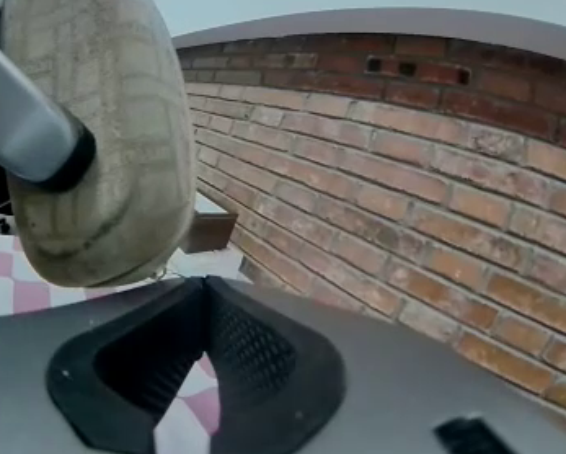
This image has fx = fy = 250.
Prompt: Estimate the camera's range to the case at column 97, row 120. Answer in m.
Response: 0.073

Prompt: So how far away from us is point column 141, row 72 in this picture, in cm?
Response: 7.8

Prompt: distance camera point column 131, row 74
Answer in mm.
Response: 75

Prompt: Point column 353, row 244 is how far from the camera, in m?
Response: 0.553

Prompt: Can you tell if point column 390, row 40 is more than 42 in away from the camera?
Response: Nope

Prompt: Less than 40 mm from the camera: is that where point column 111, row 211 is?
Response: Nope

